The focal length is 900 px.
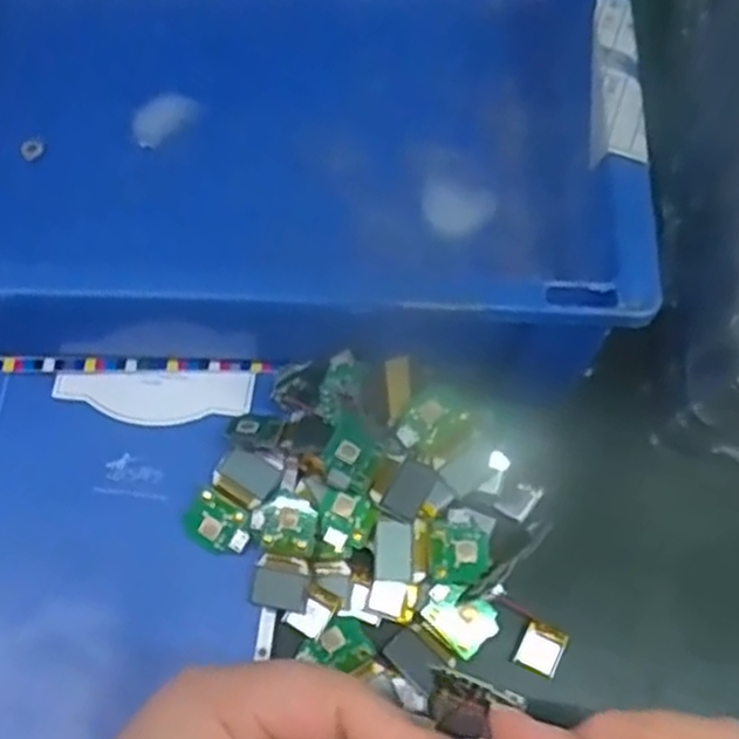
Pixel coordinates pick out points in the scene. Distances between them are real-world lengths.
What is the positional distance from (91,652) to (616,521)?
7.65 inches

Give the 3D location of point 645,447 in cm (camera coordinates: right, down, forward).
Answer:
(10.2, 3.0, 34.5)

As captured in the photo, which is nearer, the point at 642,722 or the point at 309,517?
the point at 642,722

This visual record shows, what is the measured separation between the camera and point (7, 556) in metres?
0.32

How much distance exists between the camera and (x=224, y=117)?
0.39 metres

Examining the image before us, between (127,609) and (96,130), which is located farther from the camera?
(96,130)

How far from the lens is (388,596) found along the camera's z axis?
30.6cm

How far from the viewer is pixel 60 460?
329 millimetres

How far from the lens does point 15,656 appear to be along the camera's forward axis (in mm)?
300

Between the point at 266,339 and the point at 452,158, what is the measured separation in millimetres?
106

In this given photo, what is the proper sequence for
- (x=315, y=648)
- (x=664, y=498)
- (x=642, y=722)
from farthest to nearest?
(x=664, y=498) → (x=315, y=648) → (x=642, y=722)

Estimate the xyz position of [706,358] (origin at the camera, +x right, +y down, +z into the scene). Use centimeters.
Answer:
(11.2, -0.2, 31.7)

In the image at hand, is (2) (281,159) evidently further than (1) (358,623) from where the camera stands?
Yes

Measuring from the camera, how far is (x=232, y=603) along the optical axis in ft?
1.01

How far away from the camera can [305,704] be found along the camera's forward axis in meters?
0.23

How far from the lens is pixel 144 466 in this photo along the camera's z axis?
330mm

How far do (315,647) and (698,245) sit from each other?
0.20 metres

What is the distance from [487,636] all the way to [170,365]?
6.10 inches

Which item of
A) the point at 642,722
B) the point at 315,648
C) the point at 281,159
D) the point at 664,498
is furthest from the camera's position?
the point at 281,159

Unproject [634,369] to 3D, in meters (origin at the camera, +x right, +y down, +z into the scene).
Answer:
(0.099, 0.001, 0.353)

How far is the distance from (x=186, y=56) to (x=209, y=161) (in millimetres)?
63

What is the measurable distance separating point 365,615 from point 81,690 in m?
0.10

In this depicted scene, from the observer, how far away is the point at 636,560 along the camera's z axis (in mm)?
328
